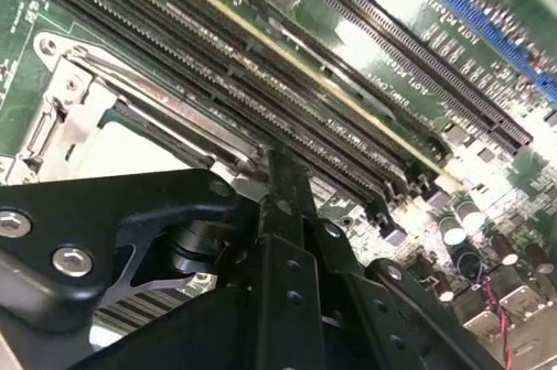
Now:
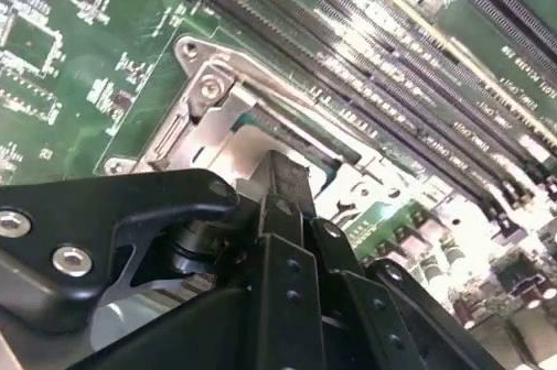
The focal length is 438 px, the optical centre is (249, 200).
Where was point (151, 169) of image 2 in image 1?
[29, 166]
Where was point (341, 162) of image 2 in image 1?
[215, 160]
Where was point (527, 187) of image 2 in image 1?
[405, 186]
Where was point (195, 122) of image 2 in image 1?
[63, 119]
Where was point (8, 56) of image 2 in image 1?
out of view
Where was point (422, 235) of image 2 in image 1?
hidden
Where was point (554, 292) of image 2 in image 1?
[450, 295]
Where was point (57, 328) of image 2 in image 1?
on the gripper
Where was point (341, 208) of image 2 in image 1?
hidden
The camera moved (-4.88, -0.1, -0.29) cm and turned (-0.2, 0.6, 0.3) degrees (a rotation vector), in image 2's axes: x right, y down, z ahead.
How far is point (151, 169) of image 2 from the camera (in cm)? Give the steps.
In image 1: (29, 166)
Lens distortion: small
With the camera's turn undone = (29, 166) rotated by (0.2, -0.6, -0.3) degrees = (23, 165)
Parallax in x = 23 − 151 = -128 px
Pixels from centre = 23 − 249 = -226 px
Depth = (focal length × move right − pixels from centre × move ahead) / parallax = (438 × (-4.88) − (-226) × (-0.29)) / (-128) = (-2137.44 − 65.54) / (-128) = -2202.98 / (-128) = 17.2 cm
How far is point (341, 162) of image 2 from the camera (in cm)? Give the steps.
In image 1: (215, 160)
Lens distortion: small
With the camera's turn undone = (215, 160) rotated by (0.2, -0.6, -0.3) degrees = (210, 159)
Parallax in x = 210 − 341 = -131 px
Pixels from centre = 210 − 249 = -39 px
Depth = (focal length × move right − pixels from centre × move ahead) / parallax = (438 × (-4.88) − (-39) × (-0.29)) / (-131) = (-2137.44 − 11.31) / (-131) = -2148.75 / (-131) = 16.4 cm
